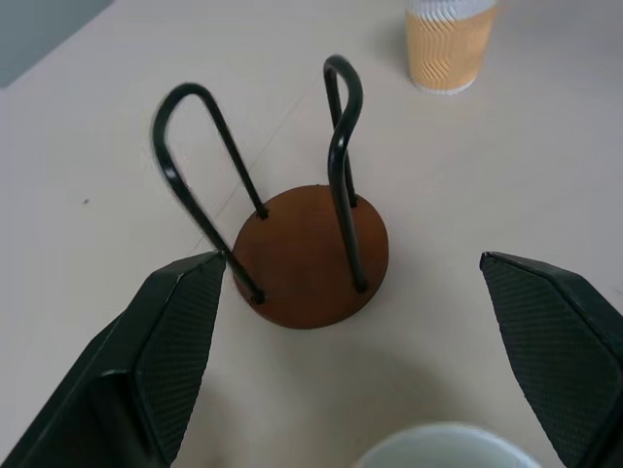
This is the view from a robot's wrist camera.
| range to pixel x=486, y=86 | 31.8 centimetres. |
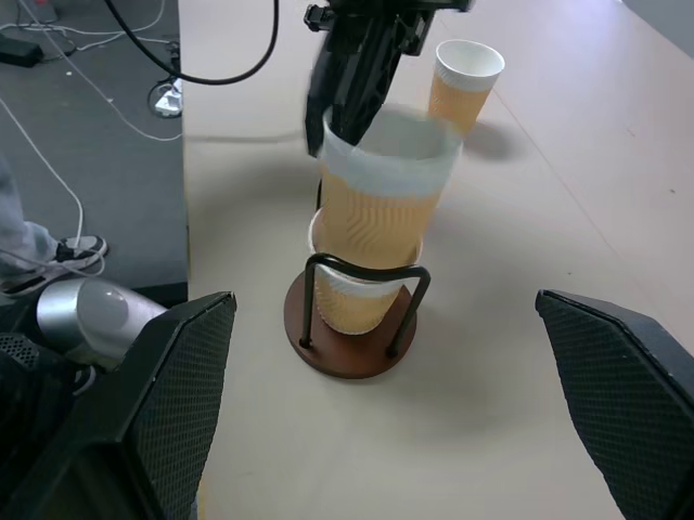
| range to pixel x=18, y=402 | 34.7 centimetres. |
